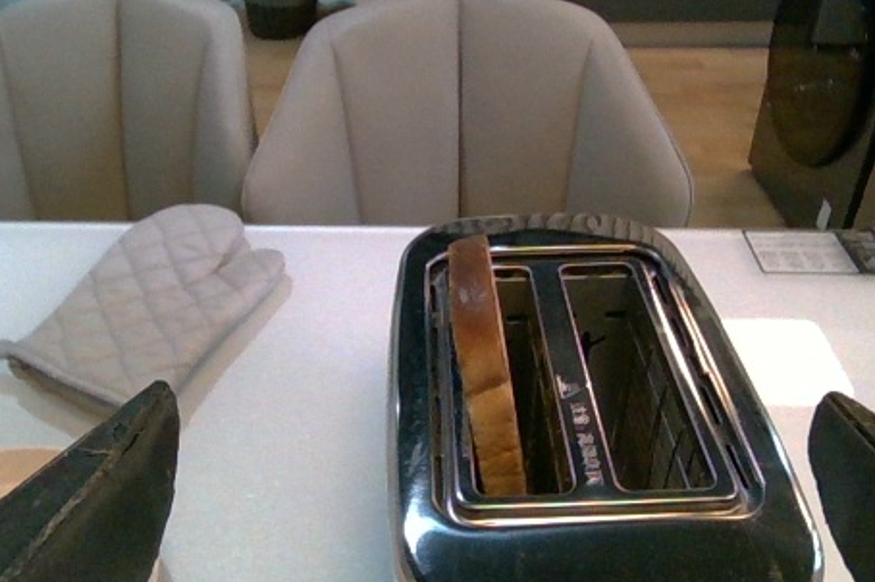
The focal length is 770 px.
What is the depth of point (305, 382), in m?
0.59
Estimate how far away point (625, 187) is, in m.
0.86
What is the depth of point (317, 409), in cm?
57.0
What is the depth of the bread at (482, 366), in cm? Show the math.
Actual size ≈ 1.9 cm
Opposite edges: (459, 370), (507, 363)
Apparent size = √((507 − 459)² + (370 − 363)²) = 49 px
Distance = focal length × actual size / apparent size = 770 × 1.9 / 49 = 29.9 cm
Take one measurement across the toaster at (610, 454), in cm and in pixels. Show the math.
Actual size ≈ 15.3 cm
Opposite edges: (388, 454), (787, 454)
Apparent size = 787 − 388 = 399 px
